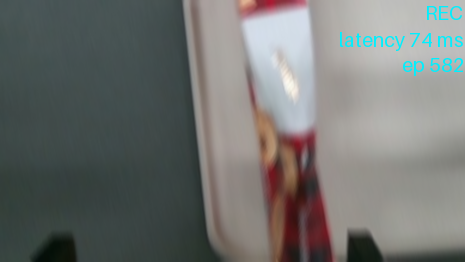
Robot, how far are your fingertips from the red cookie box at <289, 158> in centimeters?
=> 12.0cm
